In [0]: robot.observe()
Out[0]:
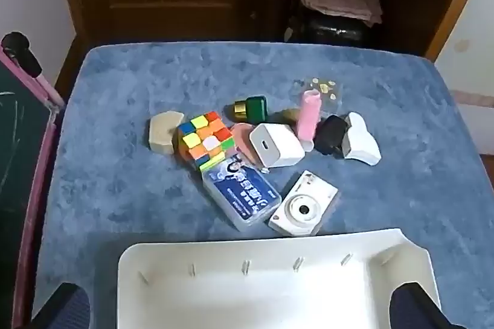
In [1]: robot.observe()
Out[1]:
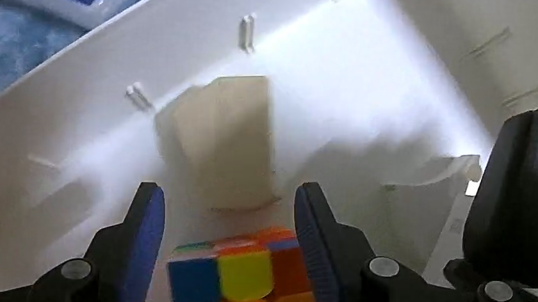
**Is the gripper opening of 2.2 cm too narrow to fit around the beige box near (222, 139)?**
yes

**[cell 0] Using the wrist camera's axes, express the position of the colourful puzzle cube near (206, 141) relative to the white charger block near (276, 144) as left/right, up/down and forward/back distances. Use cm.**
8.6 cm left; 0.2 cm up; 1.2 cm back

